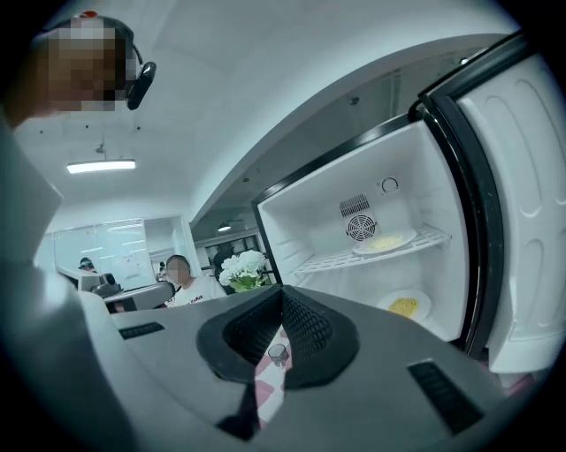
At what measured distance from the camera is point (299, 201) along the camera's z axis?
368mm

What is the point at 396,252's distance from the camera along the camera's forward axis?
0.204 meters

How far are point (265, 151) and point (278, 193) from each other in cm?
149.0

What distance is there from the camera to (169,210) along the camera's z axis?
2.551 meters

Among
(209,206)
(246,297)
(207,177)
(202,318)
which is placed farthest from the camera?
(209,206)

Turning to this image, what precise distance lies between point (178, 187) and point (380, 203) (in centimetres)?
392.5

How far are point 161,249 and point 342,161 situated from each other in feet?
13.854

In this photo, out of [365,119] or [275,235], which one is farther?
[365,119]

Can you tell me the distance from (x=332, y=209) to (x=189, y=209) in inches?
140.60

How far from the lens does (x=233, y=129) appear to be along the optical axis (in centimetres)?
159.4

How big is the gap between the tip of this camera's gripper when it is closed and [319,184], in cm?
24.1

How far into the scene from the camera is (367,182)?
1.141 ft

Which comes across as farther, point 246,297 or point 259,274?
point 259,274

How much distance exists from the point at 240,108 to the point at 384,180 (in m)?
2.054

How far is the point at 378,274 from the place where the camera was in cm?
37.0

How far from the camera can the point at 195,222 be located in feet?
10.201

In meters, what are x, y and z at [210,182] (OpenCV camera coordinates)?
(-1.259, -0.691, 2.093)

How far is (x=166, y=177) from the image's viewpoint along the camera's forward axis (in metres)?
2.591

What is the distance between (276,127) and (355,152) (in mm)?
1328

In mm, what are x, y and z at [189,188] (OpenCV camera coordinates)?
(-2287, -822, 2809)

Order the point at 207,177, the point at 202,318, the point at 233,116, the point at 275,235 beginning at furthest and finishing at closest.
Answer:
the point at 207,177
the point at 233,116
the point at 275,235
the point at 202,318

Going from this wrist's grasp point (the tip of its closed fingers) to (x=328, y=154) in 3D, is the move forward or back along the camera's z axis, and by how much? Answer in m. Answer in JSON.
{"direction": "forward", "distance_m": 0.113}

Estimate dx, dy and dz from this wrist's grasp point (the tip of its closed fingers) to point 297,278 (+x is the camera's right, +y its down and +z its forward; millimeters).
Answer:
(44, 103, 246)

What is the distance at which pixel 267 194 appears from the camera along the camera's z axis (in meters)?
0.310

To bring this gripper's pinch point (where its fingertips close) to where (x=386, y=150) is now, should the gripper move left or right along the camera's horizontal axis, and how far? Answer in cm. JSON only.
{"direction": "right", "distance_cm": 18.9}

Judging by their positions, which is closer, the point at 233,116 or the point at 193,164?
the point at 233,116

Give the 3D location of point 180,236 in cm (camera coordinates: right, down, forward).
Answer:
(-253.5, 34.2, 281.1)
